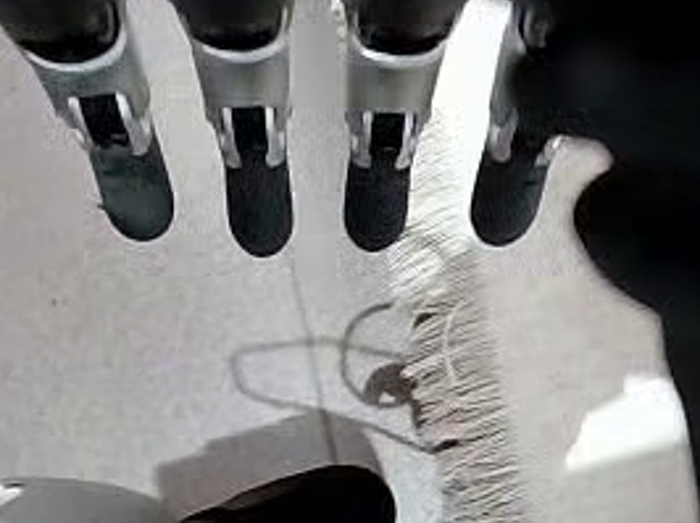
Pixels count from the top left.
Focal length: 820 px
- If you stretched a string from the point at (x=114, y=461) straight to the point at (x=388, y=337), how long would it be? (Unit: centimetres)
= 21.4
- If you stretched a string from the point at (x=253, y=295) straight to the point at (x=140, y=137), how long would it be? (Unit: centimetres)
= 45.1
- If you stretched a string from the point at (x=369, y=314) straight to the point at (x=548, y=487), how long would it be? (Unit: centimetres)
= 29.5
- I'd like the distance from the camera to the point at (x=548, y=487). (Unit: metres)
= 0.315
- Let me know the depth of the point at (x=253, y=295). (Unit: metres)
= 0.599
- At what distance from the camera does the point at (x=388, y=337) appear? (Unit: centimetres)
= 59.5
